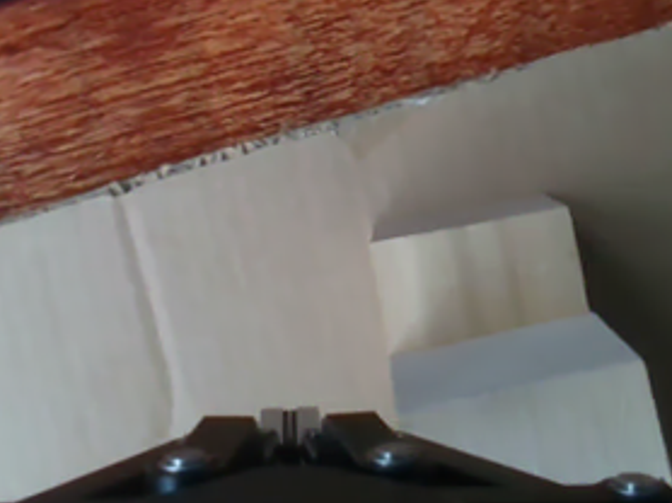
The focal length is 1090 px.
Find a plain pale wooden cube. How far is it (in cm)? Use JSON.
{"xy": [477, 267], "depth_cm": 31.3}
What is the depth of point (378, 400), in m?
0.375
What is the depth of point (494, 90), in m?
0.375
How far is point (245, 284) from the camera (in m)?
0.379
